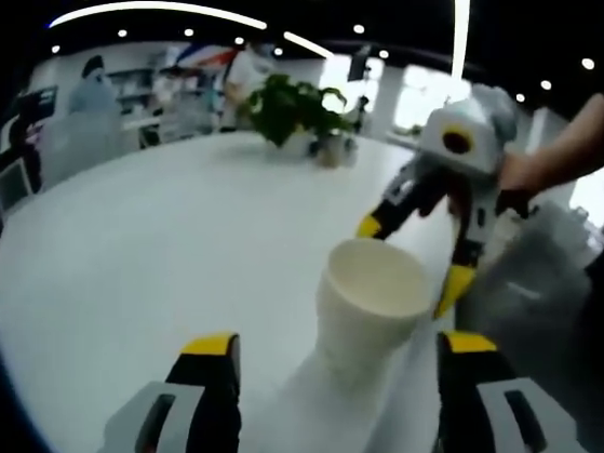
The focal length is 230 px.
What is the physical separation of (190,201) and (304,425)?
1.429 feet

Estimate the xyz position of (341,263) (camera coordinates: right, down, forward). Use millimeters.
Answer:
(26, 24, 148)

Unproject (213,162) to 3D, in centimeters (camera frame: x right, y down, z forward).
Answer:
(-29.0, -20.5, 68.6)

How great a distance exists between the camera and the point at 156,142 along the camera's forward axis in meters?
2.098

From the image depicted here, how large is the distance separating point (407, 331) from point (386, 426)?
10.4 centimetres

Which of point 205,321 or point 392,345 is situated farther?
point 205,321

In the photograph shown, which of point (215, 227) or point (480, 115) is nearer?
point (480, 115)

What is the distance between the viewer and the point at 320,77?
15.386 feet

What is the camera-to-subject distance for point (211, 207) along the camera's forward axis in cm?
42.7

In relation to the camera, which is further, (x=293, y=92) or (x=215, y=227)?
(x=293, y=92)

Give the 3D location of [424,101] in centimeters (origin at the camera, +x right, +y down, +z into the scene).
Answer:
(247.4, -272.1, 385.1)

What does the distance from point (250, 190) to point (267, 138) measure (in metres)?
0.300

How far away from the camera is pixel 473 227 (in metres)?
0.158

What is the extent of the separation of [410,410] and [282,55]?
665.3 centimetres

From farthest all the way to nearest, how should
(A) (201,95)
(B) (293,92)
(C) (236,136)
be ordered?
(A) (201,95) > (C) (236,136) > (B) (293,92)

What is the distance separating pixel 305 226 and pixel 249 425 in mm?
317

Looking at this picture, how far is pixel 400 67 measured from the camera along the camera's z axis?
3.830 meters

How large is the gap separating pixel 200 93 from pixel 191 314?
16.642ft

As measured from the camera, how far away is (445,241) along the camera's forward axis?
1.352 ft

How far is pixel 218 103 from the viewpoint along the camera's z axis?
3.967m

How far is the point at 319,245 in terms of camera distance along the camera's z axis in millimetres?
352

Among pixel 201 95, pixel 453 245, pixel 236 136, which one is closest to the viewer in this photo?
pixel 453 245

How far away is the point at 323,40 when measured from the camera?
3.877m
